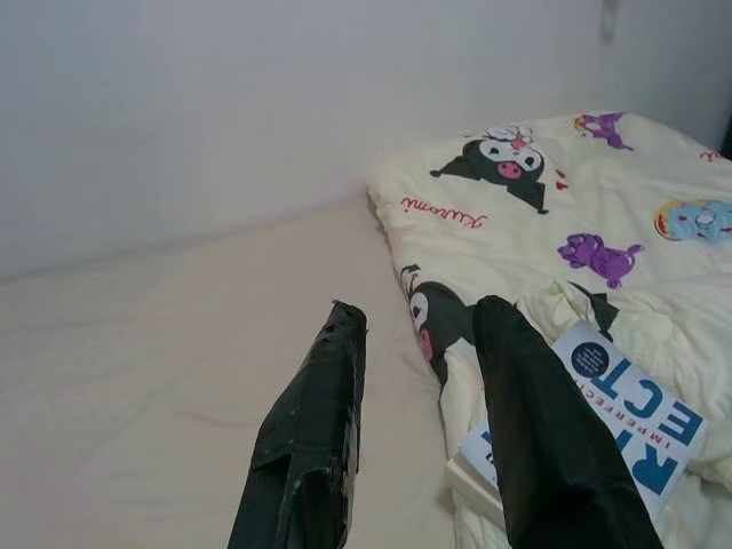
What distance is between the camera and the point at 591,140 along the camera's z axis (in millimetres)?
915

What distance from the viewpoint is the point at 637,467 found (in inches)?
15.30

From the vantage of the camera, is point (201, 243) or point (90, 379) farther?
point (201, 243)

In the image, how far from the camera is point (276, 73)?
83.8 centimetres

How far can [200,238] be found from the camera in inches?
37.97

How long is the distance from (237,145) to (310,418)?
2.941ft

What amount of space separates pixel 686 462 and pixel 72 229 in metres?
1.020

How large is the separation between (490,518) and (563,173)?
655 mm

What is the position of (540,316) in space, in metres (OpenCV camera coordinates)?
(0.183, 0.045, 0.506)

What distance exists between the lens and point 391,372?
24.54 inches

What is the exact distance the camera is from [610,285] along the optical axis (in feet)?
2.082

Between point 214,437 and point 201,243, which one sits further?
point 201,243

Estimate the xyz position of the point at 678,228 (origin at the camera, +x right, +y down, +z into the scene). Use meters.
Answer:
(0.467, -0.070, 0.707)

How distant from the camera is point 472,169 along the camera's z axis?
86.7 cm

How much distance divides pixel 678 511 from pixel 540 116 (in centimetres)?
83.3

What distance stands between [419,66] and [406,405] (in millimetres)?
638

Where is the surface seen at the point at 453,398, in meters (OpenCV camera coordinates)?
(0.092, 0.140, 0.527)

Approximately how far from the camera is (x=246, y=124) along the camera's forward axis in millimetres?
870

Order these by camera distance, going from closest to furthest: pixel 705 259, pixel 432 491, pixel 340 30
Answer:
1. pixel 432 491
2. pixel 705 259
3. pixel 340 30

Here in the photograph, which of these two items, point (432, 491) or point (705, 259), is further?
point (705, 259)

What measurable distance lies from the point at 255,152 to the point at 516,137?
0.509 m

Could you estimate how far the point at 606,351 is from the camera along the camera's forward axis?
45.5cm

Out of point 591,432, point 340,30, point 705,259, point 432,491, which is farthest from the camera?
point 340,30
